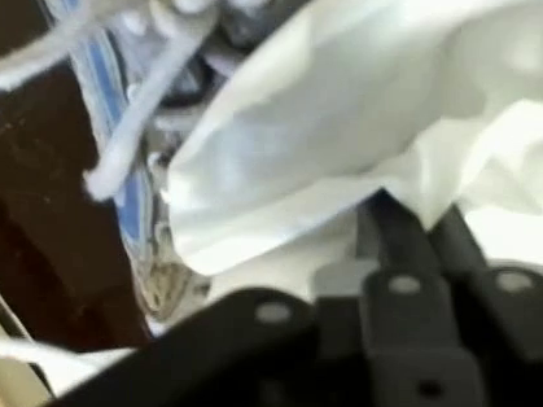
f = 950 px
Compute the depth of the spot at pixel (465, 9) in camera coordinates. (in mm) Its depth is about 151 millimetres.
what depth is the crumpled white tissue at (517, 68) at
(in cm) It's roughly 15.4 centimetres from the lens.
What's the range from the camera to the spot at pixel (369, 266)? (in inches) Depth: 5.8 inches.
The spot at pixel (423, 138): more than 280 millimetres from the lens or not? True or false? false
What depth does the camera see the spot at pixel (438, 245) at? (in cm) The depth is 14.5 centimetres.
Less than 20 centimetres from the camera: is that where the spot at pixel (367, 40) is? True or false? true
